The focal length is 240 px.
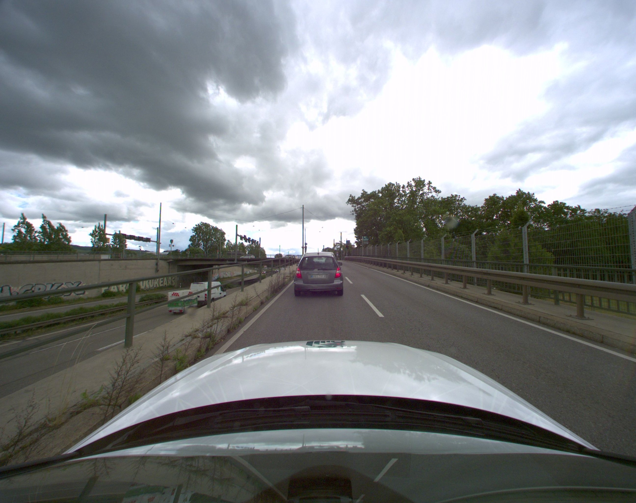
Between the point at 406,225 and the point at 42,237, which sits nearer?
the point at 406,225

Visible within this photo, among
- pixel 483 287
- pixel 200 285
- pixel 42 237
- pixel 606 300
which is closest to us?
pixel 606 300

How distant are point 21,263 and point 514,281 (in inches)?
1752

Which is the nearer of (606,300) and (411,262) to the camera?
(606,300)

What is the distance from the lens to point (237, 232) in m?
55.6

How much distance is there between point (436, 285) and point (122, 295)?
48.5 m

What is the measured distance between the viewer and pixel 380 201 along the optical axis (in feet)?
118

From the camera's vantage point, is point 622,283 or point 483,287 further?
point 483,287

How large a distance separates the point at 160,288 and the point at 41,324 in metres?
36.4

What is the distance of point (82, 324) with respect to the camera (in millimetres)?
18593

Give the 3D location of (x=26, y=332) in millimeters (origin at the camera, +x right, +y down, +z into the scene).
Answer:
(-19388, 5352, 15612)

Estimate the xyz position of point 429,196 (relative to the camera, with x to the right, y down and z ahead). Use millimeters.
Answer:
(17654, -8719, 39210)

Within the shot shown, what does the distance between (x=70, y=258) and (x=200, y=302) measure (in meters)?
32.0

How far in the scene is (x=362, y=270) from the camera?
19943 millimetres

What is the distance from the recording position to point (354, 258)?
41663 mm

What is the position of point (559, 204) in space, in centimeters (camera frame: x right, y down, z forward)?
(5533, -1059, 5566)

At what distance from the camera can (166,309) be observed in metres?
20.5

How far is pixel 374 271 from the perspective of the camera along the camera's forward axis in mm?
18438

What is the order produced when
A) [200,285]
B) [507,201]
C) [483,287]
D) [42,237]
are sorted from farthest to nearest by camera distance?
[507,201], [42,237], [200,285], [483,287]

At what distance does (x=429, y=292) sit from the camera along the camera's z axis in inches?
351

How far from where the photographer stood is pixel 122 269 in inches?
1623

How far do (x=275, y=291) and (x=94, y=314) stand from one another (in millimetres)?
21028

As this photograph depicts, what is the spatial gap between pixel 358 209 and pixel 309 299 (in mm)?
40568
